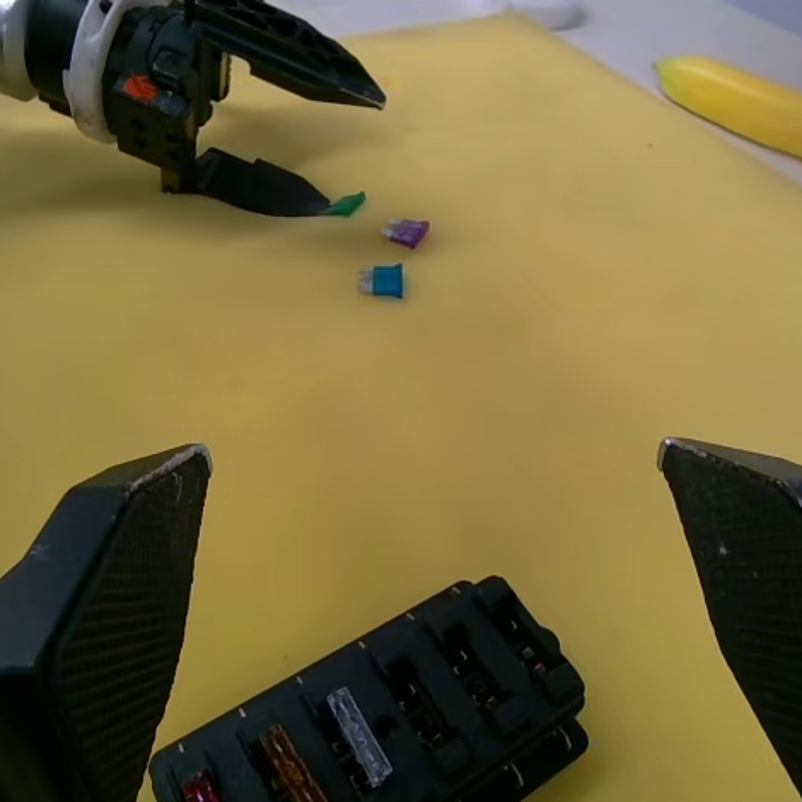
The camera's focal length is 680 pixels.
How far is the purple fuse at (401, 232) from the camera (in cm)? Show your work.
True size ≈ 1.9 cm
Endpoints: (382, 231), (425, 235)
Size in pixels = √((425 − 382)² + (235 − 231)²) = 43 px
Distance from the camera = focal length × true size ÷ size in pixels = 680 × 1.9 ÷ 43 = 30.0 cm
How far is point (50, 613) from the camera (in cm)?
6.0
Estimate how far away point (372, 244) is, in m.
0.291
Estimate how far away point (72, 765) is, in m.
0.062
